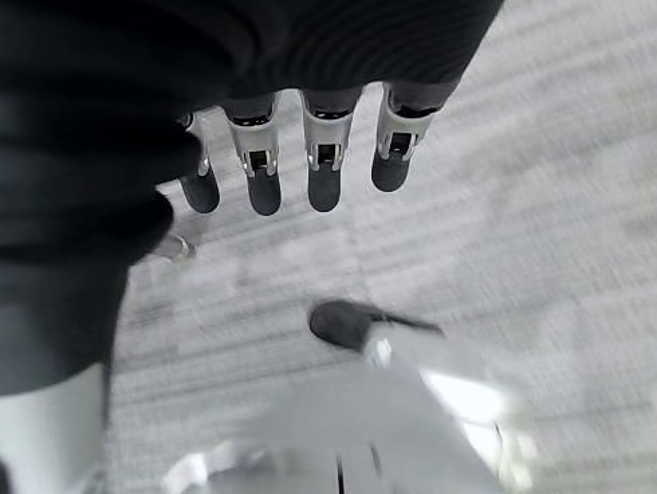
### If you stretched a string from the surface at (360, 177) straight to the surface at (473, 142), how long would it be in cm? Format: JSON
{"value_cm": 15.2}

### Compute the norm of the vector from the surface at (445, 198) to the surface at (417, 15). (in cm) Format: JSON
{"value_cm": 52.7}

### Looking at this photo, is the surface at (636, 226) farther from the camera than the surface at (48, 399)? Format: JSON
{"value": true}

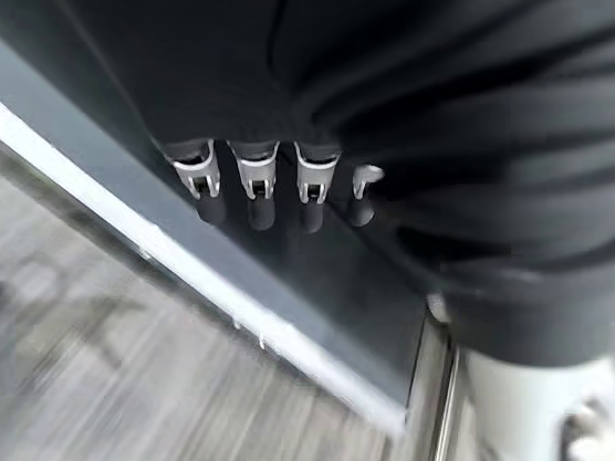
### If you stretched a string from the surface at (308, 121) straight to the surface at (479, 239), how long would it be in cm? Format: JSON
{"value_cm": 4.5}

### Compute the norm of the vector from the surface at (485, 239) to the surface at (92, 390). (in cm) Format: JSON
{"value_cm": 60.4}

### Looking at this photo, is the surface at (92, 390) farther from the camera than the surface at (308, 121)? Format: JSON
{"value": true}

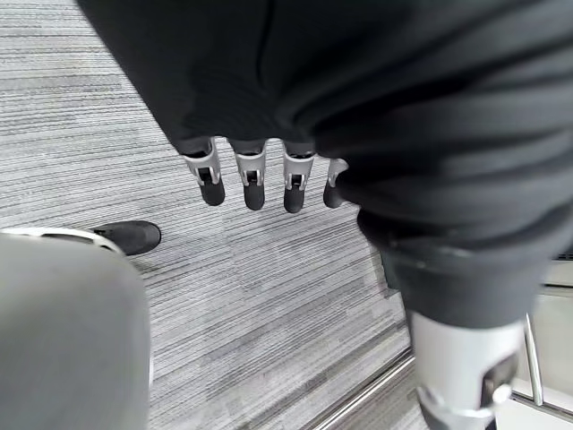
### If you stretched a string from the surface at (135, 150) straight to the surface at (321, 403), how long would it be in cm? Format: JSON
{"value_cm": 75.4}

### Compute the norm of the vector from the surface at (258, 99) to the surface at (394, 405). (in cm) Format: JSON
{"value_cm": 105.3}

### Looking at this photo, is the surface at (258, 99) farther from the camera than the surface at (384, 353)? Format: JSON
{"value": false}

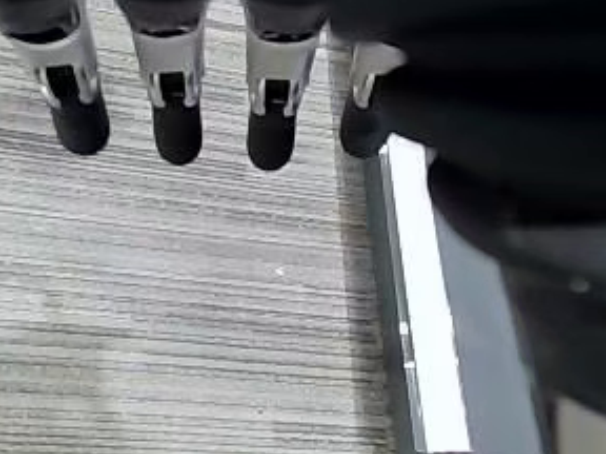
### If you stretched a string from the surface at (194, 303) straight to the surface at (417, 47), how long would it be in cm? Format: JSON
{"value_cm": 62.3}

### Compute the norm of the vector from the surface at (409, 3) to the surface at (491, 339). (in cm) Format: JSON
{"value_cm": 56.1}

### Looking at this photo, is the surface at (346, 301) farther from the camera than the surface at (356, 22)? Format: JSON
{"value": true}

